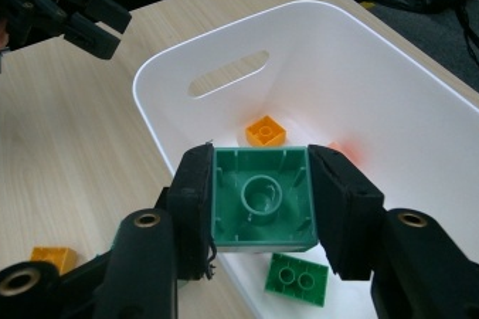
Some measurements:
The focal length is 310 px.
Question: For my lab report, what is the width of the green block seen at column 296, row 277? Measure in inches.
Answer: Roughly 1.2 in.

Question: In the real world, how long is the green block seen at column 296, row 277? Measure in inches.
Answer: Estimated 1.8 in.

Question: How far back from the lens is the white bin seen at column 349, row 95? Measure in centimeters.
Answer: Roughly 28.0 cm.

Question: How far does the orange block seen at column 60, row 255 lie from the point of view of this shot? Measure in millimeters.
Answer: The depth is 273 mm.

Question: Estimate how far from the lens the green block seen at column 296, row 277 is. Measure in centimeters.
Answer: I'd say 25.4 cm.

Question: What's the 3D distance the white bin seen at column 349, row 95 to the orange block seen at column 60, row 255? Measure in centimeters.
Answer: Roughly 29.8 cm.

